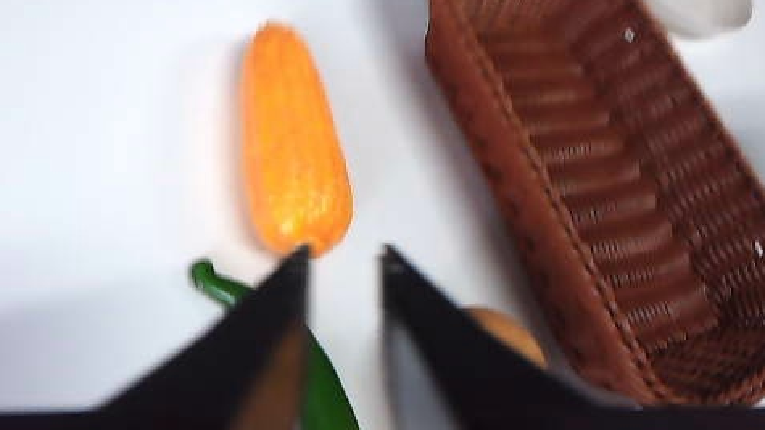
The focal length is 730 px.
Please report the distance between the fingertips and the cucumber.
Approximately 18.6 cm.
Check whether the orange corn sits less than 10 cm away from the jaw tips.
no
